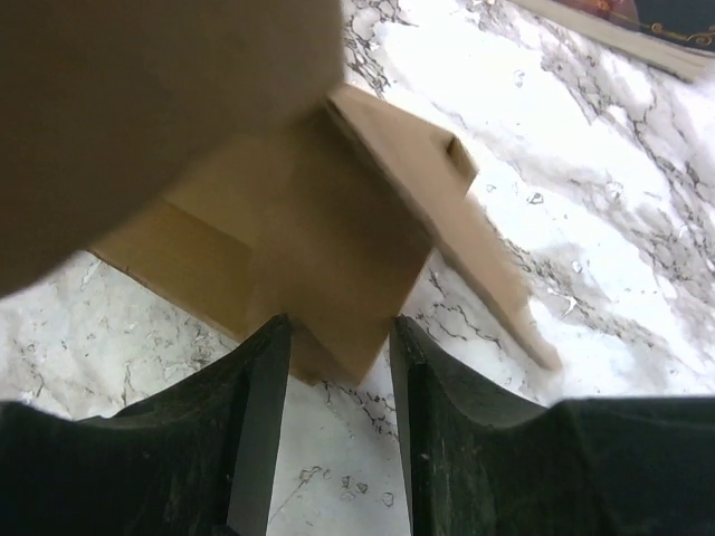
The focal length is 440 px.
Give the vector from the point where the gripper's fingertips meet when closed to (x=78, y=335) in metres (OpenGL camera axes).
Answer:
(-0.125, -0.013, -0.056)

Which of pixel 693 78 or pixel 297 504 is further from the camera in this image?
pixel 693 78

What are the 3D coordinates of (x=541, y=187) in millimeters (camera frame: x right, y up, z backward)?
(98, 45, -237)

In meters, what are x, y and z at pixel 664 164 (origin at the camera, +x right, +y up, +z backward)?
(0.171, 0.059, -0.244)

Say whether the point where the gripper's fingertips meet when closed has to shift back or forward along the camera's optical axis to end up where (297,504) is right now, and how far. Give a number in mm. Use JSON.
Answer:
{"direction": "forward", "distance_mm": 37}

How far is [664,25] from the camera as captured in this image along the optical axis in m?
0.254

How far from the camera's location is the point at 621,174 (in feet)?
0.790

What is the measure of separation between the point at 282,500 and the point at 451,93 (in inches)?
9.00

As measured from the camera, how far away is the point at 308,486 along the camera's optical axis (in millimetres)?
189

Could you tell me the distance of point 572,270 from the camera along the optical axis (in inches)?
8.76

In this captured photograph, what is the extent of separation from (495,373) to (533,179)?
10.7cm

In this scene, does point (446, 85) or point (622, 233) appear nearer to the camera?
point (622, 233)

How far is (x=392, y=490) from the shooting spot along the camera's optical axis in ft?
0.622

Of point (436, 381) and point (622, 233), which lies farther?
point (622, 233)

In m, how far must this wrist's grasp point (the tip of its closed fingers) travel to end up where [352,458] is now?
0.078

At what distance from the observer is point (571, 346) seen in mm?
211

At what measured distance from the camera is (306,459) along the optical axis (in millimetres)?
192

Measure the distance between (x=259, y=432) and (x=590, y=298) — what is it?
0.185 metres

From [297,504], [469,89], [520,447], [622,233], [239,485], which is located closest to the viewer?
[520,447]

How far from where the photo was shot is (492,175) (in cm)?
23.8

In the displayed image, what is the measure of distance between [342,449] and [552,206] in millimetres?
163

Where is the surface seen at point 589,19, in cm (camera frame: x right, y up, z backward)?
(13.8, 15.0, -26.1)

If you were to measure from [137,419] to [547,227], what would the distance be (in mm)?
215

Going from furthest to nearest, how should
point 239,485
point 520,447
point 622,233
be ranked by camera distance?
point 622,233, point 239,485, point 520,447

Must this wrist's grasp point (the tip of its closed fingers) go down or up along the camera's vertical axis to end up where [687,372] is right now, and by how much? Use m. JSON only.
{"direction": "down", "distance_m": 0.031}

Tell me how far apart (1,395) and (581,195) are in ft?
0.983

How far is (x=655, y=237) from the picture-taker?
0.230 meters
